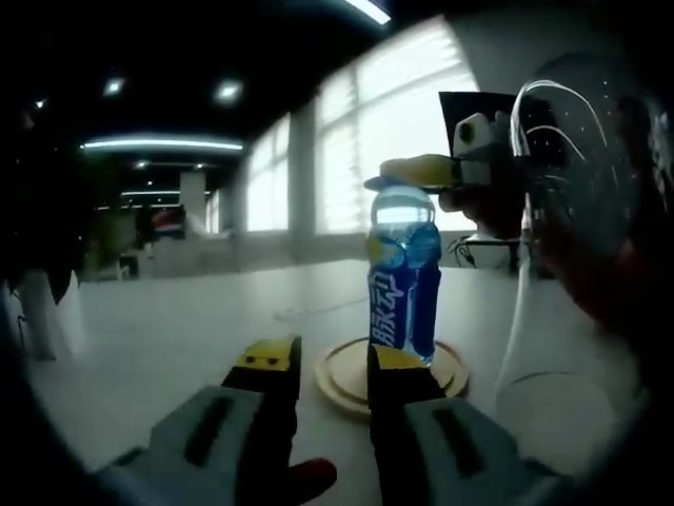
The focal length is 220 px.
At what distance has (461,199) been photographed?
0.214 metres

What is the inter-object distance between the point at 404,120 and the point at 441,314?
1597 mm

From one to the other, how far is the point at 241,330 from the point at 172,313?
0.203 m

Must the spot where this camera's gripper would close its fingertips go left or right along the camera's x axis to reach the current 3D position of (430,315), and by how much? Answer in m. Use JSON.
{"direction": "right", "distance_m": 0.080}

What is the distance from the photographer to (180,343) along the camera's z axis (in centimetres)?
25.4

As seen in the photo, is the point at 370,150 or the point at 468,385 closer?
the point at 468,385

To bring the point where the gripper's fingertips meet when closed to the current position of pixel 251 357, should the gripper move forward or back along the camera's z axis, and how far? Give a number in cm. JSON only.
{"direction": "back", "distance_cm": 3.6}

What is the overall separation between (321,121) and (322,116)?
69 mm

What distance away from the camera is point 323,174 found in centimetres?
226.1

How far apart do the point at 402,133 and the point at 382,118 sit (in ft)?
0.903

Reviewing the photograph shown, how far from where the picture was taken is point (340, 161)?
2.062m

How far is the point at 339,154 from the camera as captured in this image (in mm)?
2068

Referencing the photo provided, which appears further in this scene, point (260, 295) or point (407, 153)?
point (407, 153)

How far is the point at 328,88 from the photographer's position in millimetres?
2179

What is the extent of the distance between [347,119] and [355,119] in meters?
0.127

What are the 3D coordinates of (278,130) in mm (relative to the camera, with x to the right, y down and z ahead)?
(-1010, -1795, 3063)

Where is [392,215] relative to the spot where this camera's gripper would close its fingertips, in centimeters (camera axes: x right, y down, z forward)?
(4.2, -7.4, 5.3)

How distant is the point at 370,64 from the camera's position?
66.61 inches

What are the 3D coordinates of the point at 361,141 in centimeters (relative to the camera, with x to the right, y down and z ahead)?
(16.7, -92.5, 184.9)

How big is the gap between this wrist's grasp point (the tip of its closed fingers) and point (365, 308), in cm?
34.8

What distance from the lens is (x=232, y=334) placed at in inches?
12.33

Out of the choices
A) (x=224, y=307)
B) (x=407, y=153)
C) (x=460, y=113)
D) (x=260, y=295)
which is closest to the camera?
(x=224, y=307)

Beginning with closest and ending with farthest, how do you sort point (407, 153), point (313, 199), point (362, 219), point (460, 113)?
point (460, 113)
point (407, 153)
point (362, 219)
point (313, 199)

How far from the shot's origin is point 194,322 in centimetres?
34.5

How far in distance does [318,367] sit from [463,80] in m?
1.763

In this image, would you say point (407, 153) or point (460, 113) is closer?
point (460, 113)

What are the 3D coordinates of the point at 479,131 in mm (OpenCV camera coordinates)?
(157, -131, 197)
